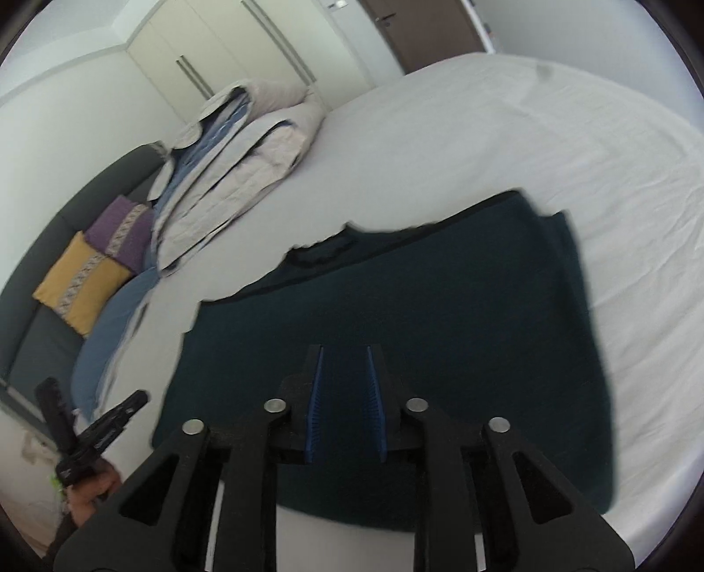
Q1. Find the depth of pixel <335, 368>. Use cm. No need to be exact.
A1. 21

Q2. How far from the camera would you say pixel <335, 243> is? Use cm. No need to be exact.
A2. 34

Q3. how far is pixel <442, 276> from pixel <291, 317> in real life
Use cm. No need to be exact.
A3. 16

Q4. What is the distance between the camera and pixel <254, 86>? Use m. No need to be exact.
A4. 0.58

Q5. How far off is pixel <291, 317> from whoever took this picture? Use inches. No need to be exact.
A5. 11

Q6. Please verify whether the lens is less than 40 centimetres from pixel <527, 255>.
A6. Yes.

